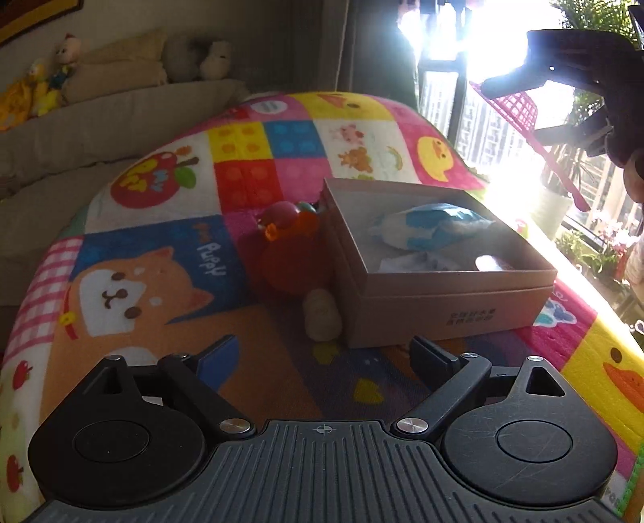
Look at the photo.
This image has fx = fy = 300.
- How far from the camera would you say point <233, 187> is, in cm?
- About 41.6 cm.
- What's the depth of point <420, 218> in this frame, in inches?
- About 11.4 in.
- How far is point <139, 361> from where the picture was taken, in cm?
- About 18.3 cm.
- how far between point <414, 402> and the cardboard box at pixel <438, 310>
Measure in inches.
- About 2.7 in.
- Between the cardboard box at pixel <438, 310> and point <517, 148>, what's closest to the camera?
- The cardboard box at pixel <438, 310>.
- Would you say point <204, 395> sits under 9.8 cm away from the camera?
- Yes.
